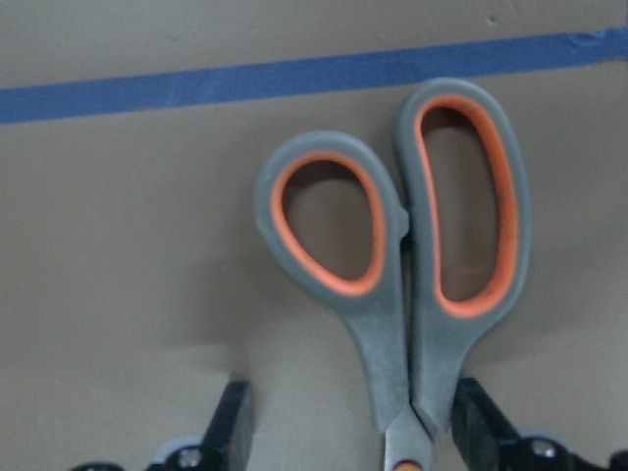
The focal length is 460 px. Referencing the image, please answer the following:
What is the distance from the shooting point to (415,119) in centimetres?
12.9

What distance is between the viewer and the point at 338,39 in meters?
0.132

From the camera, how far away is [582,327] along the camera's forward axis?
0.477 ft

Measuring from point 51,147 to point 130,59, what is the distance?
0.035 m

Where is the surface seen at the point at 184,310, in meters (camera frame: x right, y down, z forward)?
(-0.041, 0.023, 0.142)

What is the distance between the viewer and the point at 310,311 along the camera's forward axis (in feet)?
0.469

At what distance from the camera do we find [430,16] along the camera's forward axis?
132 millimetres

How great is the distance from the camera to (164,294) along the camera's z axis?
142 mm

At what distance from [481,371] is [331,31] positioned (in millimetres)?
115

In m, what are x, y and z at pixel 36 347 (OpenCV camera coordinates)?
(-0.088, 0.035, 0.143)

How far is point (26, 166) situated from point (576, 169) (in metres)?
0.166

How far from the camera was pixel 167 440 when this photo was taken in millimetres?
148

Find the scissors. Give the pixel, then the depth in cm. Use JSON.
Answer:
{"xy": [407, 294], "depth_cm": 13.9}

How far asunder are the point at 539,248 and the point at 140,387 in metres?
0.133

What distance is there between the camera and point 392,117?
0.136 metres
